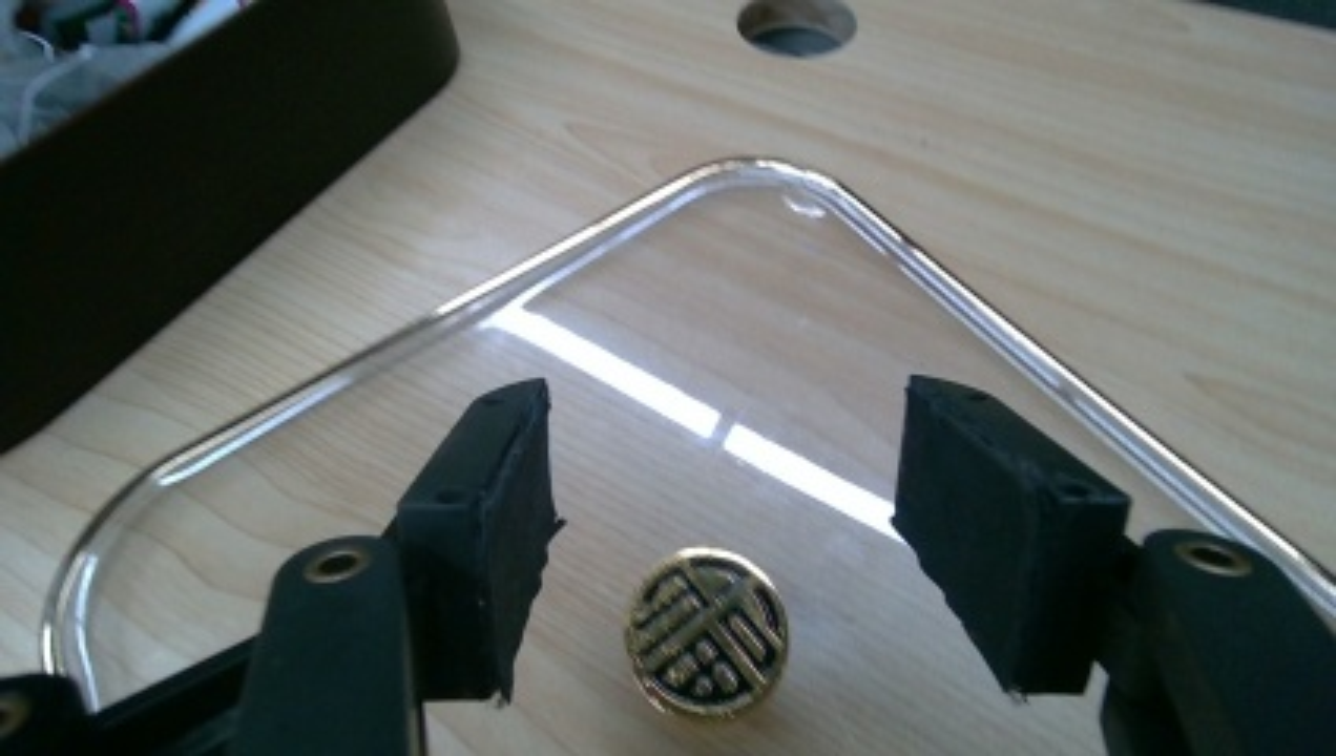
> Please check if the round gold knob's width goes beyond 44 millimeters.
nope
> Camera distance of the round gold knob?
approximately 138 millimeters
